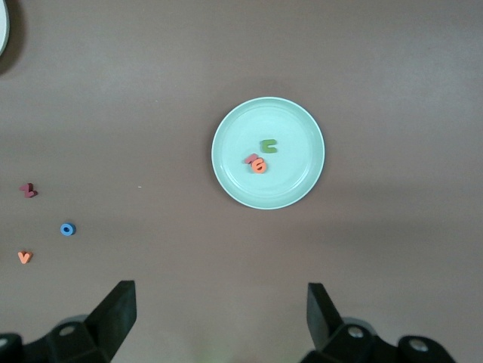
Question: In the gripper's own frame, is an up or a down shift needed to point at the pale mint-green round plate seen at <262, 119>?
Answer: Up

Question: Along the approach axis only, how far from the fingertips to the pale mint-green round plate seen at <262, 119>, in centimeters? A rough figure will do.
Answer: 37 centimeters

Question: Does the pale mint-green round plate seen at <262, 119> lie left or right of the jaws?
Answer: Right

